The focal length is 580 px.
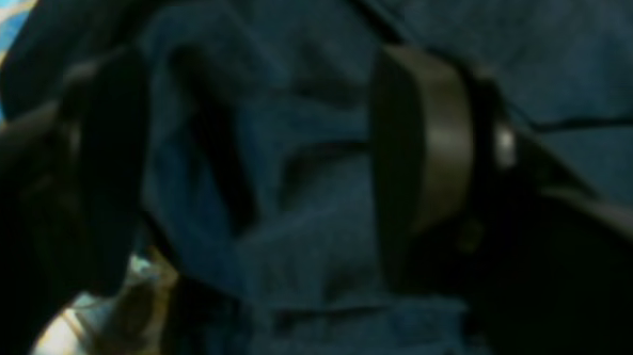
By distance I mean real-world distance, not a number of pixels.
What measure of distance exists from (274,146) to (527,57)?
0.103m

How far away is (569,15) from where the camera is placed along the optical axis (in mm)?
221

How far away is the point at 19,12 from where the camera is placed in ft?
0.521

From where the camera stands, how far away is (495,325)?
0.299 feet

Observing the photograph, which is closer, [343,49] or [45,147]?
[45,147]

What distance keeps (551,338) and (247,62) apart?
4.81 inches

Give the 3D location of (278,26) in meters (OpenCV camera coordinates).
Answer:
(-0.013, -0.049, 0.183)

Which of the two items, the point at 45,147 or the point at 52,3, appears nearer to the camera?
the point at 45,147

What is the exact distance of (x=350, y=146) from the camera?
19.0 cm

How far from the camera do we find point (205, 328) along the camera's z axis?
17.8cm

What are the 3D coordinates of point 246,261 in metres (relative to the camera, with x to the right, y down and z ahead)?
(-0.022, 0.026, 0.181)

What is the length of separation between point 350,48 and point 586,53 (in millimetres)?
98

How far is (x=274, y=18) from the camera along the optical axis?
0.182m

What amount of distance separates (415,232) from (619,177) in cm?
16.3

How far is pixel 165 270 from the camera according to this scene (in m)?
0.178

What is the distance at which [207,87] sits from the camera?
173 mm

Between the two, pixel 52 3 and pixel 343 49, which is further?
pixel 343 49

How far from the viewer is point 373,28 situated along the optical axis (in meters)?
0.194

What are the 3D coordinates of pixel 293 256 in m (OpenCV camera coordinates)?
(-0.008, 0.025, 0.186)

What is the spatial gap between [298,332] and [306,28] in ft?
0.320

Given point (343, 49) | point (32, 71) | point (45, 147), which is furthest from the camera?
point (343, 49)

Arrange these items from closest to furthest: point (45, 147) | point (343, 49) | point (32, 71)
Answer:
1. point (45, 147)
2. point (32, 71)
3. point (343, 49)

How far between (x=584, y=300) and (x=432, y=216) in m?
0.022
